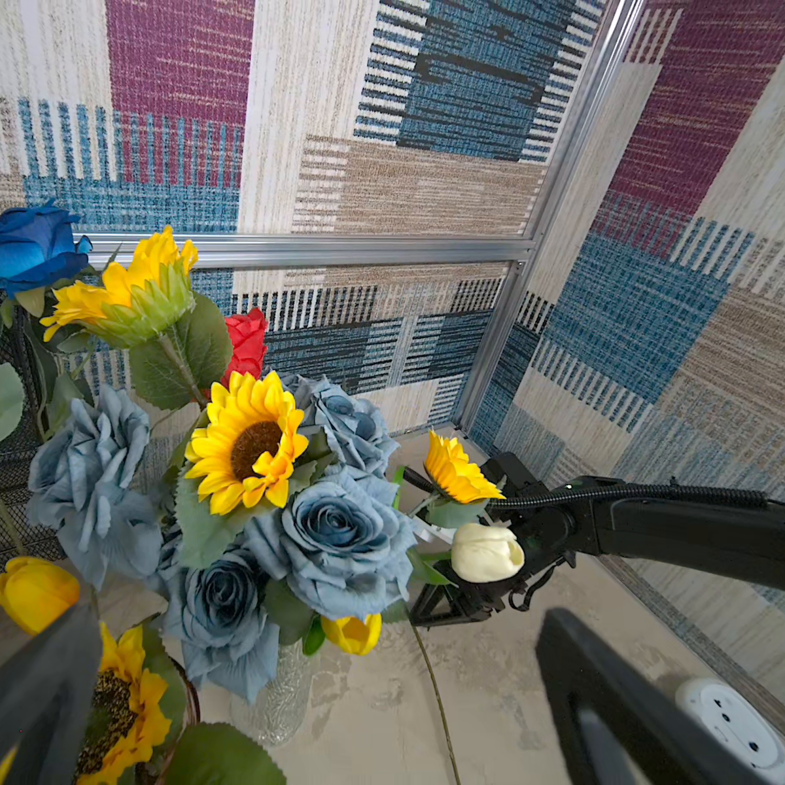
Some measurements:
Question: If the picture were mirrored top-to-bottom, would the small sunflower at <258, 439> then sit nearer the top edge than the close sunflower at <144, 296>?
Answer: yes

Question: Poking the close sunflower at <144, 296> so it moves away from the image's vertical centre line: right or left side?
Answer: right

